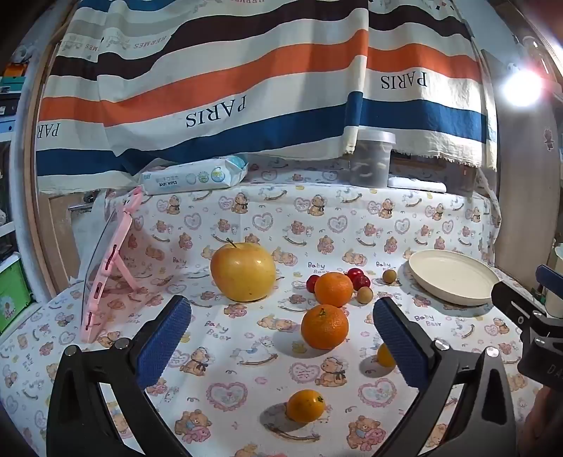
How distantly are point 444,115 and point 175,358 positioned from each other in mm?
573

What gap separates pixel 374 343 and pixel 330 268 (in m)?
0.190

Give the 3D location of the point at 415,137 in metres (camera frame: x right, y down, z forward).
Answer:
(0.272, -0.196, 0.340)

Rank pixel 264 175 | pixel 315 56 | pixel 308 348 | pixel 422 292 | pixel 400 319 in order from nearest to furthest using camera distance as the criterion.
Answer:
pixel 400 319 → pixel 308 348 → pixel 422 292 → pixel 315 56 → pixel 264 175

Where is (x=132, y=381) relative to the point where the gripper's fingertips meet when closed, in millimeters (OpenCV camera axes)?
(-45, 11, -87)

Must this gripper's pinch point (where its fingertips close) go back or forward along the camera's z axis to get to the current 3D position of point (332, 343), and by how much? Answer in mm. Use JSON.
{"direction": "forward", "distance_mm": 57}

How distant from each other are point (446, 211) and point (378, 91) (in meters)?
0.300

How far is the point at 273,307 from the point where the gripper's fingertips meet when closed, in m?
0.159

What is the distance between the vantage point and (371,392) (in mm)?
140

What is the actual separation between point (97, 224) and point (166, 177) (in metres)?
0.223

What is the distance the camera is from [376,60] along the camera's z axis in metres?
0.330

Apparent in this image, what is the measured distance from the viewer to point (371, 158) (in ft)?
1.142

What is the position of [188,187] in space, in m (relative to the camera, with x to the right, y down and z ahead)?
(-0.164, -0.085, 0.357)

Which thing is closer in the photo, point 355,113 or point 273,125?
point 355,113

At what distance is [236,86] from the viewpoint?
13.19 inches

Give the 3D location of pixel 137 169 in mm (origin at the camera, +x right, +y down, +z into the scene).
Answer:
(-330, -149, 403)

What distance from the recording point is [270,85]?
315 mm

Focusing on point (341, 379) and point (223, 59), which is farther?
point (223, 59)

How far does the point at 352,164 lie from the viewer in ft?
1.237

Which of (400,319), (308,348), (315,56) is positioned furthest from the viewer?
(315,56)

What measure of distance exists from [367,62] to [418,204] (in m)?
0.332

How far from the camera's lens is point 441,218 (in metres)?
0.364

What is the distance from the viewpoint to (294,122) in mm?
360

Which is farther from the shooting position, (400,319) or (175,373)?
(175,373)

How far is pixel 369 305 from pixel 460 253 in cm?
27.3

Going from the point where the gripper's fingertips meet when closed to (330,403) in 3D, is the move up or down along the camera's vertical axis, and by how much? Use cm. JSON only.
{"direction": "down", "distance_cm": 10.6}

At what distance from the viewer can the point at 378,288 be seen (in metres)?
0.309
